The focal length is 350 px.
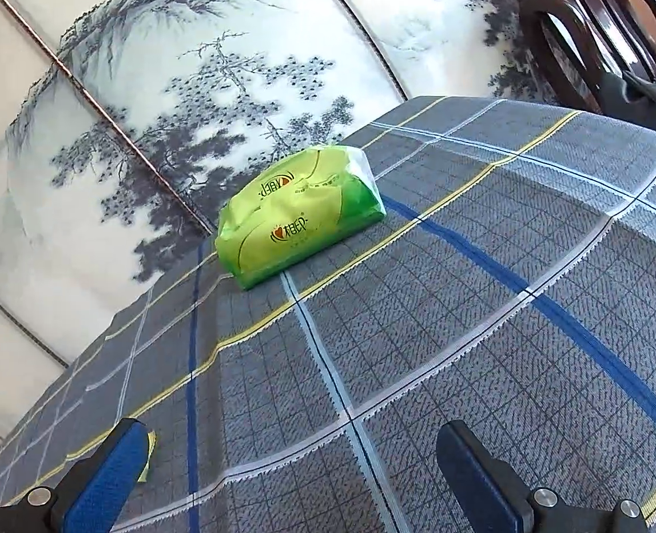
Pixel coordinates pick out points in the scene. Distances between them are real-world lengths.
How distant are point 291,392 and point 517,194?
7.48 inches

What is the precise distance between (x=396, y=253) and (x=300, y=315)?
0.249 feet

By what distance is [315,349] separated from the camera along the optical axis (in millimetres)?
198

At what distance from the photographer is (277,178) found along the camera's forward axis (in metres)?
0.295

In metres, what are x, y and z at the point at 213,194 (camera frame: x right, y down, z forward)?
(-0.208, -0.138, 0.620)

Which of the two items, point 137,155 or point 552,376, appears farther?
point 137,155

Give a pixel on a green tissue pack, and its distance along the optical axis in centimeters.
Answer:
[298, 213], 26.3 centimeters

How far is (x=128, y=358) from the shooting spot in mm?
351

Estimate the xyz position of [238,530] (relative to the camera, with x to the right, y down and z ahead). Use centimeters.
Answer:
(-3.9, 11.9, 12.3)

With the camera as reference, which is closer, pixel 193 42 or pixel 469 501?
pixel 469 501

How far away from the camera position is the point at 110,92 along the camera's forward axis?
0.477m

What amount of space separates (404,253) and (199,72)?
21.00 inches

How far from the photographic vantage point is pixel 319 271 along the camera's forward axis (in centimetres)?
26.1

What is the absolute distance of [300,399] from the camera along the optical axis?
0.175m

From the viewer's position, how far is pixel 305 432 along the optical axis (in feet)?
0.513

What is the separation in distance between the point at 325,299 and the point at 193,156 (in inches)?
18.81

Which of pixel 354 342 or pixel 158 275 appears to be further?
pixel 158 275

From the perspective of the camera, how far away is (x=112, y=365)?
36.4 cm
